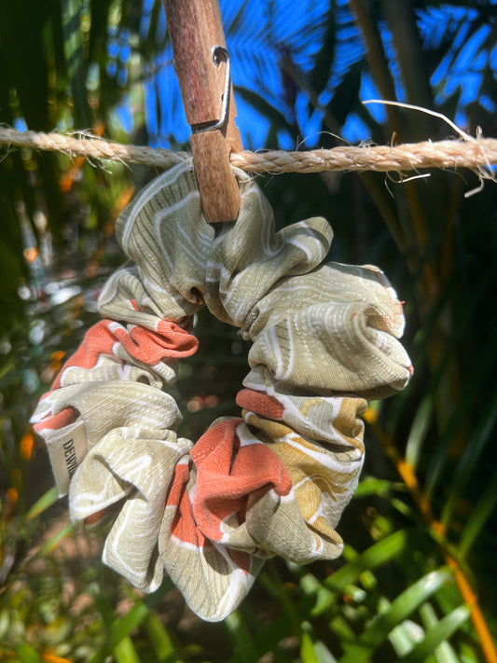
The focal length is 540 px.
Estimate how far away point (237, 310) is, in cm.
14.3
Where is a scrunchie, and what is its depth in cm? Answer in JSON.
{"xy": [279, 396], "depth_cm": 13.6}
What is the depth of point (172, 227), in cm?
14.9
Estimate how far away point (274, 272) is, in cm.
14.2
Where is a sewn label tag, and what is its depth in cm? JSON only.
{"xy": [66, 452], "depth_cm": 14.5}
